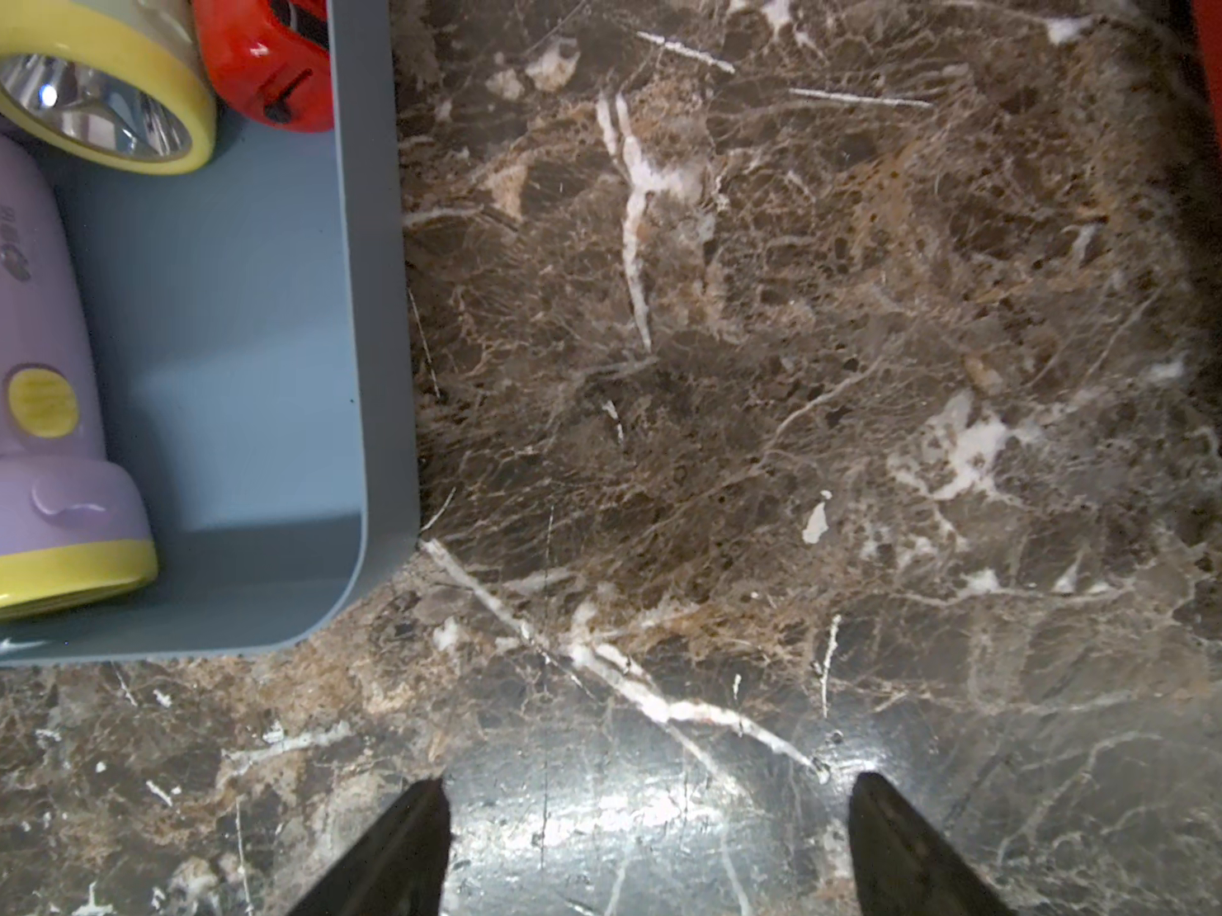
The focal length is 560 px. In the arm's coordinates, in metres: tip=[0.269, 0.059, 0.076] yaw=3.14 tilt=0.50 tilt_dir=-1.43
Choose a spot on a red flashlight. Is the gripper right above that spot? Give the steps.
Red flashlight: pixel (261, 39)
Going straight down, the gripper lands at: (668, 685)
Error right in the picture ≈ -0.098 m
Error up in the picture ≈ 0.154 m
Picture right, in the arm's axes = (cos(yaw), sin(yaw)) = (cos(3.14), sin(3.14)) = (-1.000, 0.002)
Picture up, in the arm's axes = (-sin(yaw), cos(yaw)) = (-0.002, -1.000)
Move = error right × picture right + error up × picture up = -0.098 × (-1.000, 0.002) + 0.154 × (-0.002, -1.000) = (0.098, -0.154) m
Goal = tip + move = (0.269, 0.059) + (0.098, -0.154) = (0.367, -0.095) m
Distance to move = √(0.098² + (-0.154)²) = 0.183 m
Lined up (within 0.02 m)? 0.183 ≥ 0.02, so no
